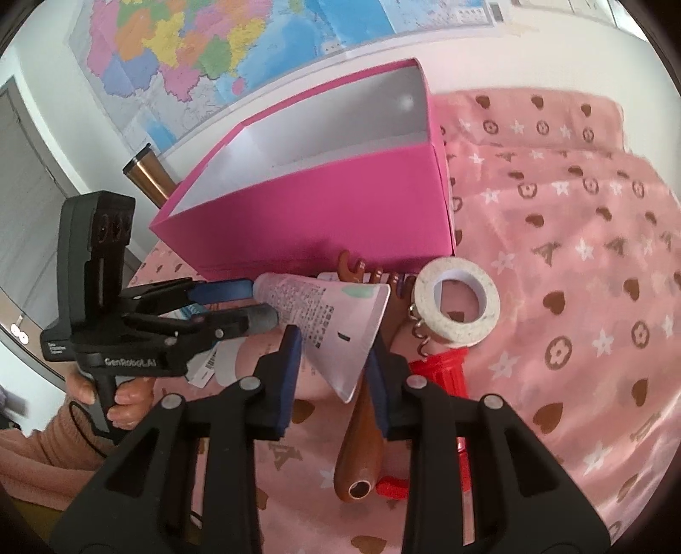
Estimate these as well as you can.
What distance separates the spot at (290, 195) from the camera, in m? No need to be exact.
0.15
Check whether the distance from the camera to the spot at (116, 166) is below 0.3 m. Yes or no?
no
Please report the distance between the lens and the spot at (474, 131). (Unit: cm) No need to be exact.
27
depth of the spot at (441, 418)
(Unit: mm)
60
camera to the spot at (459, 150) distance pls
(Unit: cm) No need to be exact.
26
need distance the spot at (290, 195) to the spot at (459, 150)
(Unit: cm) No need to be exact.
23
